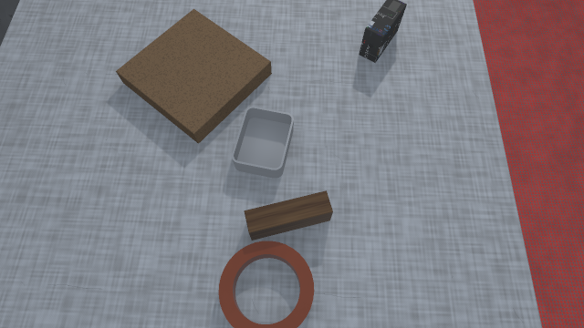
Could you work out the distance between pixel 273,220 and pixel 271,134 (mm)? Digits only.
140
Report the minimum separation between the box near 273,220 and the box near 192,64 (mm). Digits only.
130
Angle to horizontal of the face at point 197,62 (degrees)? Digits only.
0
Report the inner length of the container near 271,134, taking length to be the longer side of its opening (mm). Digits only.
81
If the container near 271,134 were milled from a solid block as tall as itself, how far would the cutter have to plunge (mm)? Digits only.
25
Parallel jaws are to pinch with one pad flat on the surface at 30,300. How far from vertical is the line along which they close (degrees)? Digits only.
0
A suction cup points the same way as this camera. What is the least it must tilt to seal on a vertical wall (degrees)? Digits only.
66
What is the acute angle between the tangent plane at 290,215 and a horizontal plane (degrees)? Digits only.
0
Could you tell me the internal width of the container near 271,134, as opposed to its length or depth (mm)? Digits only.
62
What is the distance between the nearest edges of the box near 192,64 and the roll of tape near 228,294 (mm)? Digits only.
164
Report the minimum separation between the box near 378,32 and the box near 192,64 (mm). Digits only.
138
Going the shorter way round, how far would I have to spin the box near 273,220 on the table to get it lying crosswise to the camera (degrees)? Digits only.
15
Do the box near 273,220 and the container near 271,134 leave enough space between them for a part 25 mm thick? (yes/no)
yes
